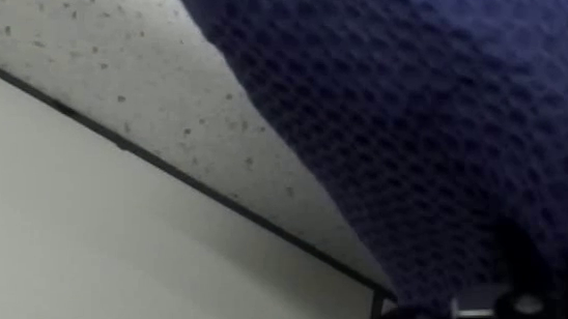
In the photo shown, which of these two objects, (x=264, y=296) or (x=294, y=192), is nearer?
(x=264, y=296)

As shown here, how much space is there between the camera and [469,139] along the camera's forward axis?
14.0 centimetres

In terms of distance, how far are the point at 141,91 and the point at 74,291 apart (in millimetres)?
89

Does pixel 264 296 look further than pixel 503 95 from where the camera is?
Yes

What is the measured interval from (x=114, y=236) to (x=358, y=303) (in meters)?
0.099

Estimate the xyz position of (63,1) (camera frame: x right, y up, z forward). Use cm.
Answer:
(-7.8, 5.7, 29.1)

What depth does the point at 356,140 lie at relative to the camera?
5.94 inches

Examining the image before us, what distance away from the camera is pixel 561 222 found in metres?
0.138

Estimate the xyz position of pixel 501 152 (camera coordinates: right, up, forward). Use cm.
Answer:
(4.1, 0.1, 13.7)

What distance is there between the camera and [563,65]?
13.1cm

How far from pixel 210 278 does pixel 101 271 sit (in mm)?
39

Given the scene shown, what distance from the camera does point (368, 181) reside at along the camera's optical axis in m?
0.156

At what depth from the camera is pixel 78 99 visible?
307 mm

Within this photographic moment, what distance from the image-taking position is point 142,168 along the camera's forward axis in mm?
306

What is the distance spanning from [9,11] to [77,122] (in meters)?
0.046

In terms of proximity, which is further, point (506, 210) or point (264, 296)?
point (264, 296)

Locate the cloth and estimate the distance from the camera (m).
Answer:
(501, 55), 0.131 m

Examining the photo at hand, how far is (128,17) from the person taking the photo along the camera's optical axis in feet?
0.946
